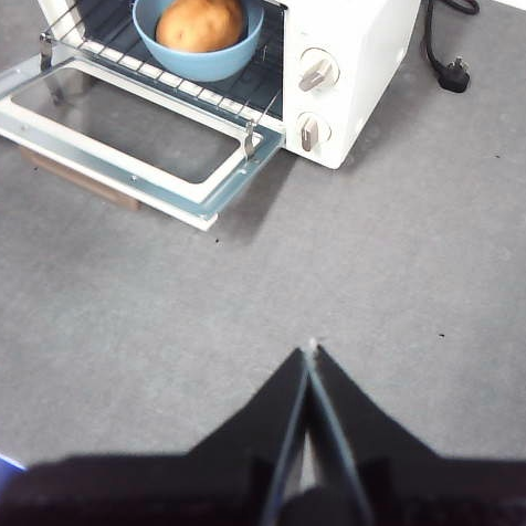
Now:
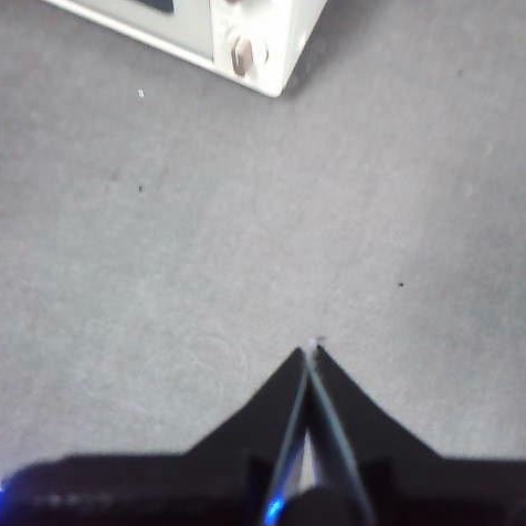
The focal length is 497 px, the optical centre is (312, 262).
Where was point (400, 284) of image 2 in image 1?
[441, 335]
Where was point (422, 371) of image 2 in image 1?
[462, 418]
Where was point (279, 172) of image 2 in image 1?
[334, 232]
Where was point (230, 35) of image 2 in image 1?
[301, 117]
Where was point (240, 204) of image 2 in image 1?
[299, 257]
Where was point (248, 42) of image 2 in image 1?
[315, 122]
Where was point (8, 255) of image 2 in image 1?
[104, 288]
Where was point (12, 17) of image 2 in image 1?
[128, 105]
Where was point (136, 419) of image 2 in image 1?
[196, 437]
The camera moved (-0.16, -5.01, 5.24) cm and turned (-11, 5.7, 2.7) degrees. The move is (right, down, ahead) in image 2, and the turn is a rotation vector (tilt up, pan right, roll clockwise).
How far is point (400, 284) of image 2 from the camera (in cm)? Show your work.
Same point in image 1: (441, 335)
Lens distortion: small
With the camera's turn undone = (441, 335) rotated by (11, -5.7, -2.7) degrees = (389, 234)
Parallax in y = 234 − 284 = -50 px
Pixels from centre = 234 − 262 = -28 px
Depth = (focal length × move down − pixels from centre × move ahead) ÷ parallax = (497 × (-5.01) − (-28) × 5.24) ÷ (-50) = (-2489.97 − (-146.72)) ÷ (-50) = -2343.25 ÷ (-50) = 46.9 cm
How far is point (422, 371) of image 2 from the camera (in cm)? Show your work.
Same point in image 1: (462, 418)
Lens distortion: small
With the camera's turn undone = (462, 418) rotated by (11, -5.7, -2.7) degrees = (409, 310)
Parallax in y = 310 − 371 = -61 px
Pixels from centre = 310 − 262 = 48 px
Depth = (focal length × move down − pixels from centre × move ahead) ÷ parallax = (497 × (-5.01) − 48 × 5.24) ÷ (-61) = (-2489.97 − 251.52) ÷ (-61) = -2741.49 ÷ (-61) = 44.9 cm
